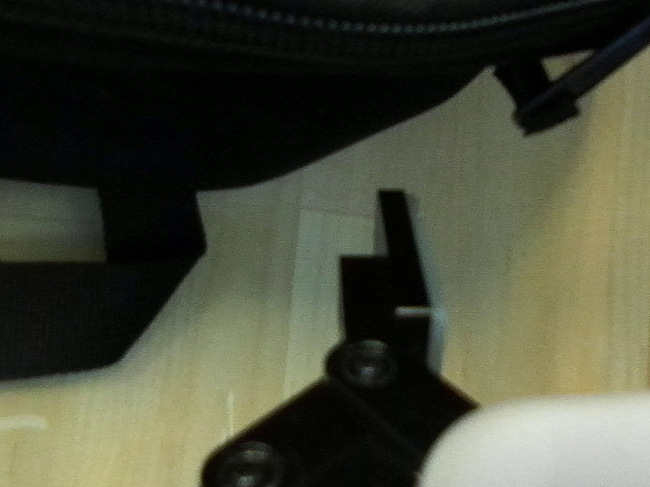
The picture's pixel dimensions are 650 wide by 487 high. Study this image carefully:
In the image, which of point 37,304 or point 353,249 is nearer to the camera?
point 37,304

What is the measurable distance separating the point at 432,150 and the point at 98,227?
0.111 metres

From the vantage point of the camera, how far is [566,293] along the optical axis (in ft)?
0.948

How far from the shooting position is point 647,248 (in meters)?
0.319

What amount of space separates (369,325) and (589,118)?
196 mm

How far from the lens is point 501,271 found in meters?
0.269

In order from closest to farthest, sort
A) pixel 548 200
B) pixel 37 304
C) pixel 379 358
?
pixel 379 358, pixel 37 304, pixel 548 200

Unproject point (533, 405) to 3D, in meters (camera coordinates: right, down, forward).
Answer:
(0.025, 0.019, 0.093)

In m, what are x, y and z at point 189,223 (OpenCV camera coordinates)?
(-0.033, -0.005, 0.192)

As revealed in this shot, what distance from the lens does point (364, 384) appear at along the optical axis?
0.111 meters

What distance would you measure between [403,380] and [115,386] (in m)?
0.102

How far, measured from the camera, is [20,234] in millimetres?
176

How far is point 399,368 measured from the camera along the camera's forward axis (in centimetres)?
11.4

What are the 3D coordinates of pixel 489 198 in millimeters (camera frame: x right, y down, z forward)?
(56, -15, 265)

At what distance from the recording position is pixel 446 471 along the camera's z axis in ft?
0.277

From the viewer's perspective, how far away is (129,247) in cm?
18.5

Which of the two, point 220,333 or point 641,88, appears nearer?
point 220,333

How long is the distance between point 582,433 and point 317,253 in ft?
0.463

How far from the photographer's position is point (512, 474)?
0.269ft

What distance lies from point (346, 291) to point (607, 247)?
0.622 ft

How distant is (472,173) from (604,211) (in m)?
0.073

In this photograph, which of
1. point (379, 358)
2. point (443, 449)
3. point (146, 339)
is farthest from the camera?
point (146, 339)

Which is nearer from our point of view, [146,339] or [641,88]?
[146,339]
